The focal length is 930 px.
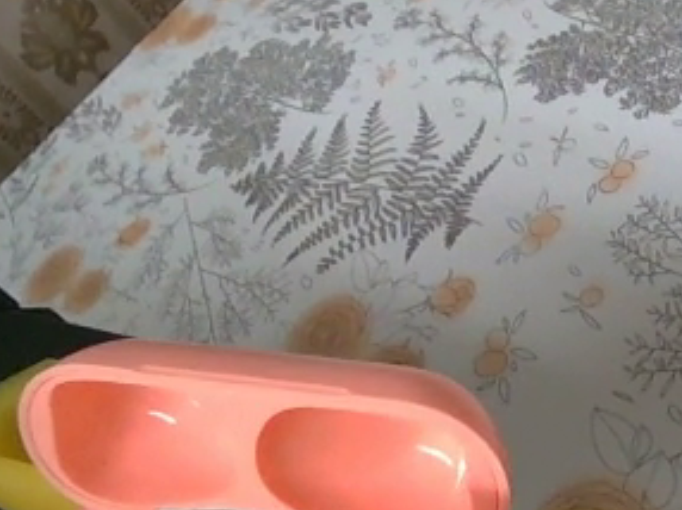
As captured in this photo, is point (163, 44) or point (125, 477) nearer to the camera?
point (125, 477)

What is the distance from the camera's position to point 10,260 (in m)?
0.573

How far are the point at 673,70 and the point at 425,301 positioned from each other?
139mm

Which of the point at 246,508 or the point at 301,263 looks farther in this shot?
the point at 301,263

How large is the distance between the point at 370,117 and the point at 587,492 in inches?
9.38

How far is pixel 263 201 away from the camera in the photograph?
468 millimetres

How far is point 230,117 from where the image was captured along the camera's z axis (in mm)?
538

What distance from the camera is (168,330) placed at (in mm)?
445

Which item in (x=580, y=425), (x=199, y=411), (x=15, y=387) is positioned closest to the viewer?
(x=199, y=411)

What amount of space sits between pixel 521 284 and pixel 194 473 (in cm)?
24.2

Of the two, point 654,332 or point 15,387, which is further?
point 654,332

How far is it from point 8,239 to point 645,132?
1.313ft

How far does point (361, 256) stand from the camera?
1.321 feet

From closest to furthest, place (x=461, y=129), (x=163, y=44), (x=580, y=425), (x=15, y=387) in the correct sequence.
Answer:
(x=15, y=387) → (x=580, y=425) → (x=461, y=129) → (x=163, y=44)

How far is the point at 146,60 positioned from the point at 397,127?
10.61 inches

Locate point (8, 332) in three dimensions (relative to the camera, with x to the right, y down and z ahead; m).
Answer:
(-0.050, 0.012, 0.147)

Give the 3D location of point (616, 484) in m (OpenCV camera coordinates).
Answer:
(0.083, 0.069, 0.276)

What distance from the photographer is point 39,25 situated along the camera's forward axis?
2.314 ft

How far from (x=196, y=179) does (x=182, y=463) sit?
0.408m

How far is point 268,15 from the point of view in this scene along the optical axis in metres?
0.594

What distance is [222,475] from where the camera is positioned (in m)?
0.114

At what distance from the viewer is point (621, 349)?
0.303 meters

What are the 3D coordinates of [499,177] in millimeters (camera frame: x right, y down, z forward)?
(67, -33, 386)
